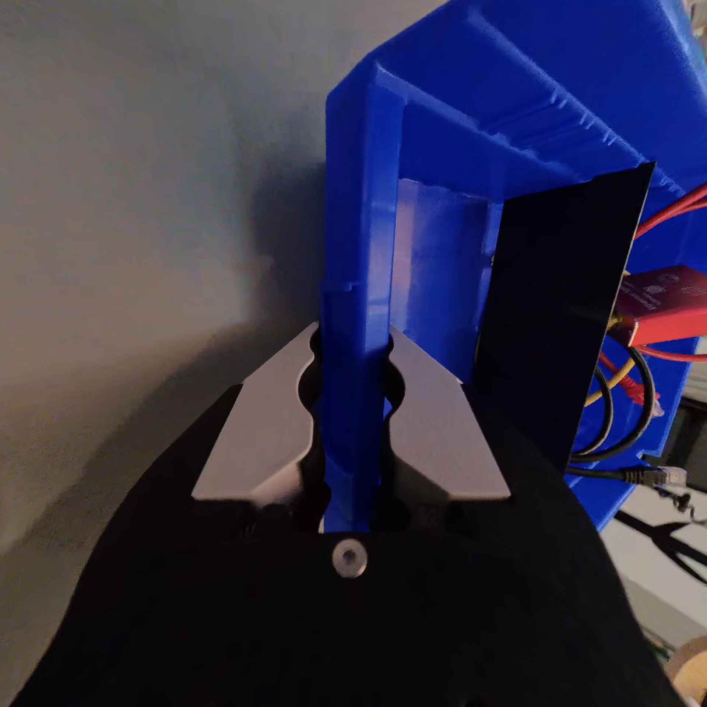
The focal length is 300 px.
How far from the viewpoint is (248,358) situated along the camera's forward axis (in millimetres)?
137

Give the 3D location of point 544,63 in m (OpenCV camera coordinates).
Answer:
(0.056, -0.085, 0.087)

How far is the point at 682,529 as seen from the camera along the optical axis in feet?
5.088

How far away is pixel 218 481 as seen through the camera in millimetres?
65

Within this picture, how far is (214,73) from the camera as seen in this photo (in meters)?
0.106

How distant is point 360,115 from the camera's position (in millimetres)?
88

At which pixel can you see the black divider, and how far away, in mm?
(555,306), 181 mm

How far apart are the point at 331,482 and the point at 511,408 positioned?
5.75 inches

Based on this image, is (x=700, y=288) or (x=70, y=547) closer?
(x=70, y=547)

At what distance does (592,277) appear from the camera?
164 millimetres

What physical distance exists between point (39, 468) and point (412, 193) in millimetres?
197

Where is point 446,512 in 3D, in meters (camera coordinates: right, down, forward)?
(0.020, 0.033, 0.062)

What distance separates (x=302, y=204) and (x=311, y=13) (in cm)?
7.1

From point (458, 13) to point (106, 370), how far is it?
150mm

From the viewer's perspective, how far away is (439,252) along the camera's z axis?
0.183m

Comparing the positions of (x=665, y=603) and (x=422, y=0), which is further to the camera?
(x=665, y=603)

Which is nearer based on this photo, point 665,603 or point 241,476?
point 241,476

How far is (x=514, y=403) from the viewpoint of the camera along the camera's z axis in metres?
0.210
